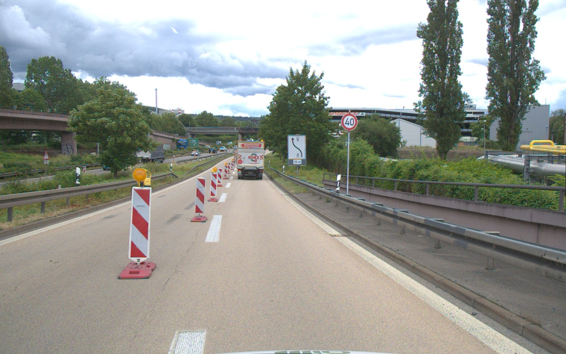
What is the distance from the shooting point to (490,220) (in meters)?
9.03

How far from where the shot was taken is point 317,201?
21.7m

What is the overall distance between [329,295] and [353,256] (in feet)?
9.66

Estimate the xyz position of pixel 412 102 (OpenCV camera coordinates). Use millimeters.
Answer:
(17353, -9406, 65979)

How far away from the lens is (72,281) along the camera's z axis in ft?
22.1

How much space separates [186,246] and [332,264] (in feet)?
10.7

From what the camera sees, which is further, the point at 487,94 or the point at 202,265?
the point at 487,94

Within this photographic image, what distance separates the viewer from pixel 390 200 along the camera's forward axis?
49.9ft

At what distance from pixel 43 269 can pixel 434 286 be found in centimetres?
598

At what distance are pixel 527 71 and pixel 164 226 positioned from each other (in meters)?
63.7

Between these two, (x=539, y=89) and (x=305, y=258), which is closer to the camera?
(x=305, y=258)

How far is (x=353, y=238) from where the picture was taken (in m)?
11.5

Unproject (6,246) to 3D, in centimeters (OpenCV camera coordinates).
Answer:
(-572, 140, 968)

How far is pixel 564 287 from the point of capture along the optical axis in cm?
586

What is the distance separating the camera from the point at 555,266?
5.24 m

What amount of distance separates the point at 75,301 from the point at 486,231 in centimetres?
605

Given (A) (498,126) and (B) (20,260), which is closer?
(B) (20,260)

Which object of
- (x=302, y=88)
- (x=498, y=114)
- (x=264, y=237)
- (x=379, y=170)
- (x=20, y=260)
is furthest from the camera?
(x=498, y=114)

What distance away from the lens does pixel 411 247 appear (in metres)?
9.32

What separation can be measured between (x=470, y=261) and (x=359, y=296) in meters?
2.56

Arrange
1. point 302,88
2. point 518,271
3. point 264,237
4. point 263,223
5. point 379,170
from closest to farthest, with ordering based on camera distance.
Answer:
point 518,271 < point 264,237 < point 263,223 < point 379,170 < point 302,88

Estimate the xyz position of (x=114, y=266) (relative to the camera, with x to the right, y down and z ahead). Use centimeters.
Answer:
(-282, 143, 777)

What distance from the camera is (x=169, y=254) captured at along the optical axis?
29.4 feet
